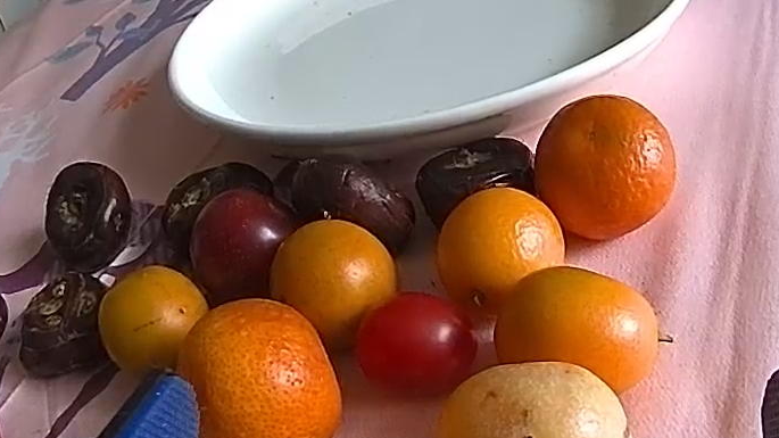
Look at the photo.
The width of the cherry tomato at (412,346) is 32 millimetres.
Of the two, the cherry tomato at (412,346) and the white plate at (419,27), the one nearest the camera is the cherry tomato.
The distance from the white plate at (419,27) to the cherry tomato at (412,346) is 219 millimetres.
